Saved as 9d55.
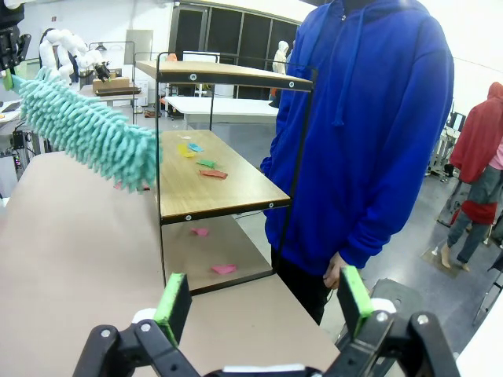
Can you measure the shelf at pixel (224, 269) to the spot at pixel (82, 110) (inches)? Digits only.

14.4

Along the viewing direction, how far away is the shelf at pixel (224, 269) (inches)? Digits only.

20.0

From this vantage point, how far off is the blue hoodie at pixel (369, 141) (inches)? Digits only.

18.9

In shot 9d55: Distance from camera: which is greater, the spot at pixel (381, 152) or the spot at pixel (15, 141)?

spot at pixel (15, 141)

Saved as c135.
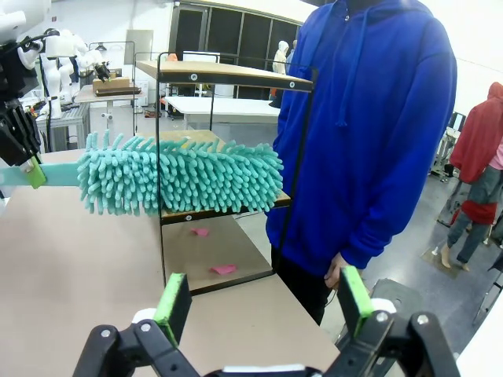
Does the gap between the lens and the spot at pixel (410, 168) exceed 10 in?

yes

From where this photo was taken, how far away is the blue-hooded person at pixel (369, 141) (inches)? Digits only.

18.7

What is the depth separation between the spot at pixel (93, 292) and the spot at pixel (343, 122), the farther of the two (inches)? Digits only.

2.7

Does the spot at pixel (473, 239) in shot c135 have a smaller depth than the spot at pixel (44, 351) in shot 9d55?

no

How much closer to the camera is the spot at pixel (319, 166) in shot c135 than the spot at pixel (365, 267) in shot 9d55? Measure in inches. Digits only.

50.6

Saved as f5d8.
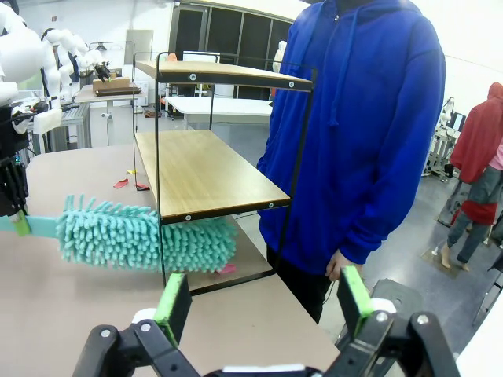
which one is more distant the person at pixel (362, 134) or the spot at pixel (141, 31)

spot at pixel (141, 31)

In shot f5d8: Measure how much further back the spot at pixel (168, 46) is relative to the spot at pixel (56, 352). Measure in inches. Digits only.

207.5

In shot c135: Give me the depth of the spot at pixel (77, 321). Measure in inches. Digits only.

13.7

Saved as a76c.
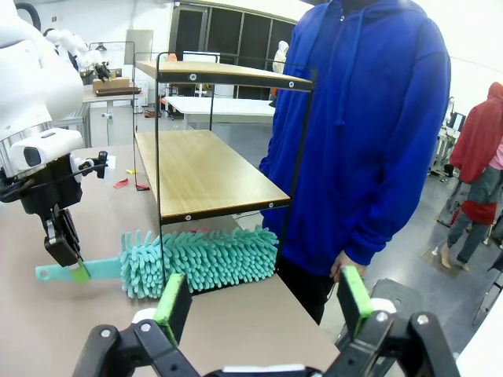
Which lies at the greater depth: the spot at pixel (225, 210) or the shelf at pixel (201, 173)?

shelf at pixel (201, 173)

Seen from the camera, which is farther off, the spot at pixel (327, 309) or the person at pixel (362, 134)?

spot at pixel (327, 309)

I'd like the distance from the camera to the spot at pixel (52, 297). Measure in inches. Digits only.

14.6

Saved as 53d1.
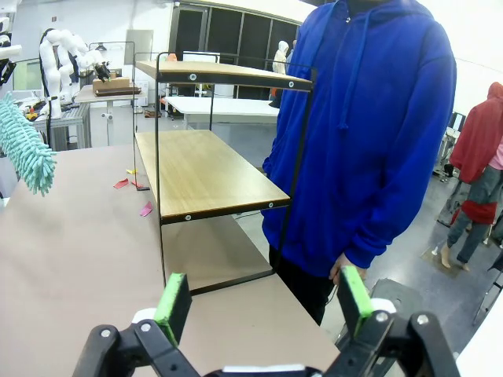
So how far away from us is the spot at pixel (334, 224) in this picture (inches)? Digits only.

22.1

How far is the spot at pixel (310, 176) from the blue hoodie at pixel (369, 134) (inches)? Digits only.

6.2

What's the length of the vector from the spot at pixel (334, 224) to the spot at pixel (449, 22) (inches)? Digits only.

224.8

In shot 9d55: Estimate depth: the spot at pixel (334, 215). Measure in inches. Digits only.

22.4

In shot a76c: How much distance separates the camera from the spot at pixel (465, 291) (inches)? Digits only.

63.1

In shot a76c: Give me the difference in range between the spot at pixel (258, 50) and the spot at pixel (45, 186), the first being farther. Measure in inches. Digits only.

230.6

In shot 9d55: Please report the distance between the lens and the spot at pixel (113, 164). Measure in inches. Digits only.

14.9

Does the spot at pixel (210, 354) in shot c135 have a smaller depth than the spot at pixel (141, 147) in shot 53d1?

yes

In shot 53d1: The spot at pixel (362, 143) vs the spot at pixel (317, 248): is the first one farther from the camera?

no

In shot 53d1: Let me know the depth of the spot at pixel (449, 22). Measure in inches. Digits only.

141.4

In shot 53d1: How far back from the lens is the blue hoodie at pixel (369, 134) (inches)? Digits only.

18.1

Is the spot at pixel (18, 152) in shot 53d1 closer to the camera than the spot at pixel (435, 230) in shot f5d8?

yes

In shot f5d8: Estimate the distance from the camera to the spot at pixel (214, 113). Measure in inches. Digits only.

70.4

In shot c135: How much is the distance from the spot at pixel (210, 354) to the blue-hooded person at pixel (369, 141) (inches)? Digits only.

17.2

